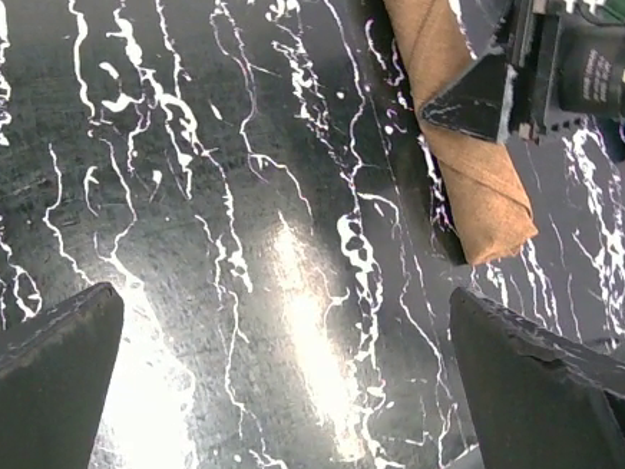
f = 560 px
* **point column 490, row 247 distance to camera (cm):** 43
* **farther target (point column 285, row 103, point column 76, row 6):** point column 285, row 103
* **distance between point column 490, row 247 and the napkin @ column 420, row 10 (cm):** 19
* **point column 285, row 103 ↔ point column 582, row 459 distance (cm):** 33
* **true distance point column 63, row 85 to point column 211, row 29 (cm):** 10
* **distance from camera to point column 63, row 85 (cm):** 31
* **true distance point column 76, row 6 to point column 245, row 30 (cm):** 11
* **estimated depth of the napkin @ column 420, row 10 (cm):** 43
